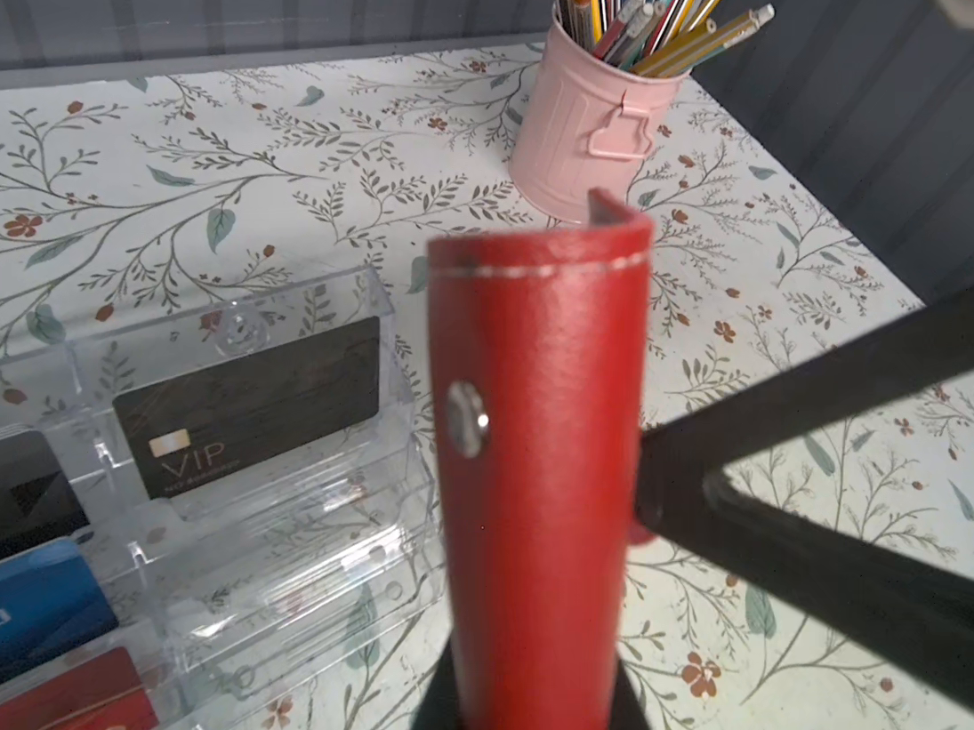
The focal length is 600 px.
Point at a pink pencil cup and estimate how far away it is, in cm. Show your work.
Location: (592, 114)
Edge pixels: (526, 109), (646, 157)
Size in the image = √((646 − 526)² + (157 − 109)²) = 129 px
Real size ≈ 8.5 cm
Distance from the camera = focal length × real size / size in the image = 600 × 8.5 / 129 = 39.5 cm
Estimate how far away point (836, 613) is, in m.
0.09
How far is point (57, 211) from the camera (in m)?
0.32
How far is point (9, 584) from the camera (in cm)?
17.0
